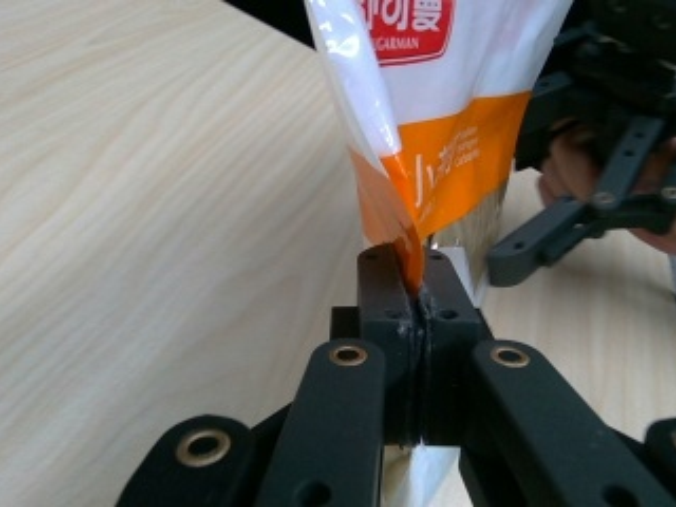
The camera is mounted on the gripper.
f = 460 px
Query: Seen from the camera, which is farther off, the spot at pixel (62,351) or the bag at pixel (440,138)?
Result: spot at pixel (62,351)
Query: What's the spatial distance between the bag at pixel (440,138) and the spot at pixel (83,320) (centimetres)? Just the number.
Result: 15.9
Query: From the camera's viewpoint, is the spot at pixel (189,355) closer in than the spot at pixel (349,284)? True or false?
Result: True
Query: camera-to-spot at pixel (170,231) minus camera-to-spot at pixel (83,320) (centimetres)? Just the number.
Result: 3.9
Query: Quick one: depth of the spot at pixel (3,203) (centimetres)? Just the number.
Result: 20.7
